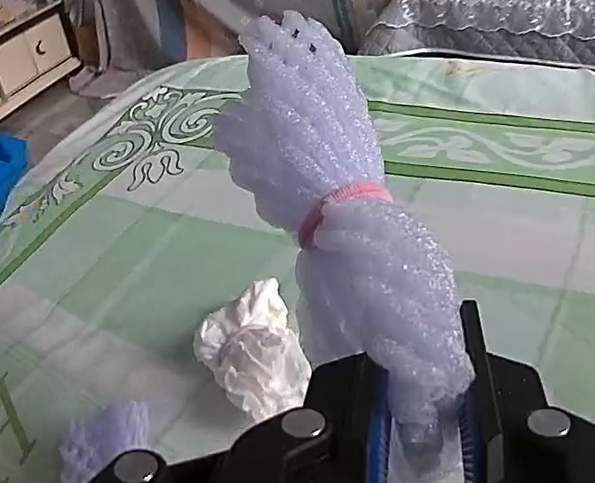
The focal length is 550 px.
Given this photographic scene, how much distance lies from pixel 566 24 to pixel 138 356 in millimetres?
1146

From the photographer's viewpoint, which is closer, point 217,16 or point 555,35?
point 555,35

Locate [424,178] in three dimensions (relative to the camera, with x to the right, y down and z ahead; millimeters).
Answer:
(98, -49, 415)

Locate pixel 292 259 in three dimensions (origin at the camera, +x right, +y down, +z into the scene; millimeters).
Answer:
(-4, 13, 384)

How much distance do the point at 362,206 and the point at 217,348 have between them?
0.205 meters

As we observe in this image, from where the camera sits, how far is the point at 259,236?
413mm

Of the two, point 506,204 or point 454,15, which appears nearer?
point 506,204

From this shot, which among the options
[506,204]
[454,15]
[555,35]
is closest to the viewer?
[506,204]

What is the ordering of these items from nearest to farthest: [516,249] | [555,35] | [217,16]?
[516,249], [555,35], [217,16]

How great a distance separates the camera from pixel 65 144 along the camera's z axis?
0.639 metres

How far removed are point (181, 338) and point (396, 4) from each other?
1175 mm

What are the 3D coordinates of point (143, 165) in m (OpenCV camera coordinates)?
(-0.160, -0.073, 0.541)

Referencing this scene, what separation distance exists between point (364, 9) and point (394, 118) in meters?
1.501

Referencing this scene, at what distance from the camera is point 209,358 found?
313 mm

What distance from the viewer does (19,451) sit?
0.999ft

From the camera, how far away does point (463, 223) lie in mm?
363

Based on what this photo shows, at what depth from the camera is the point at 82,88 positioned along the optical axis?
2.696 meters

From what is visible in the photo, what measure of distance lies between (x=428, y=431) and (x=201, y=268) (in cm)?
31.8

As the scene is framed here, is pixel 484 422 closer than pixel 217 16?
Yes

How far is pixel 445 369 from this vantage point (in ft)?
0.305

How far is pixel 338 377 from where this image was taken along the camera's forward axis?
0.321 feet

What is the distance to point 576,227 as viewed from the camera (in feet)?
1.072

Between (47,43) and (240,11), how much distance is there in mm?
1364
